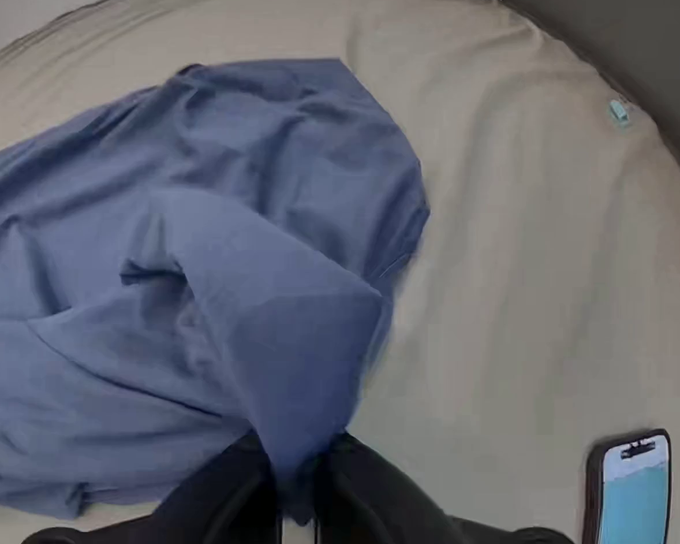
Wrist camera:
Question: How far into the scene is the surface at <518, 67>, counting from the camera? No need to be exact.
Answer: 14 in

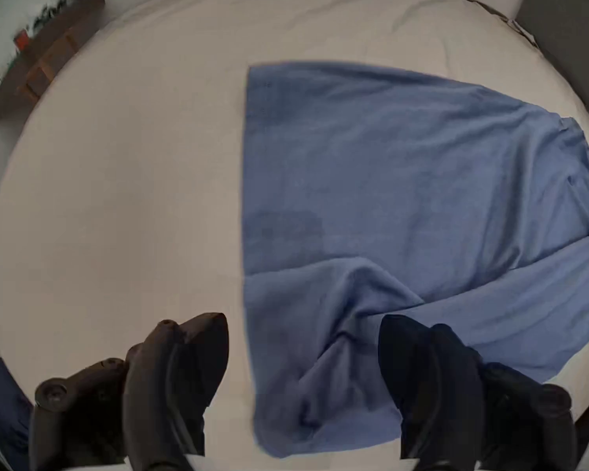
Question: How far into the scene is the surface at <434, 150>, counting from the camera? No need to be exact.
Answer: 6 in

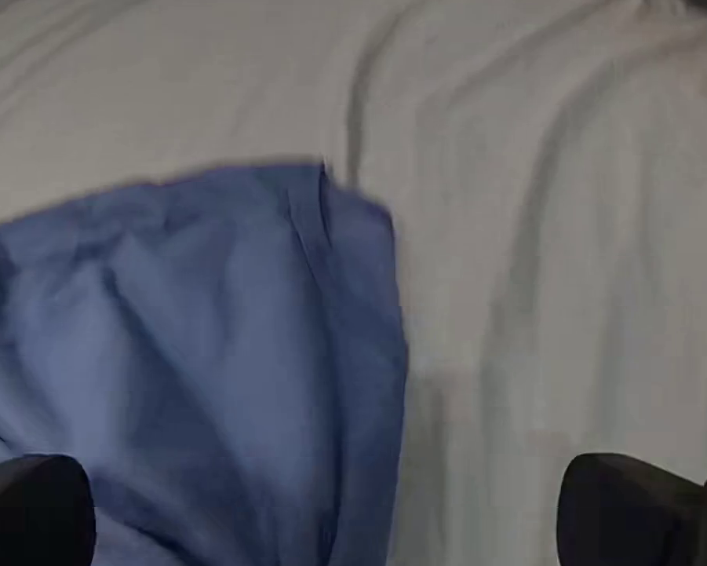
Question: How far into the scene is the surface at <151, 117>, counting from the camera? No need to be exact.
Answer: 11 in

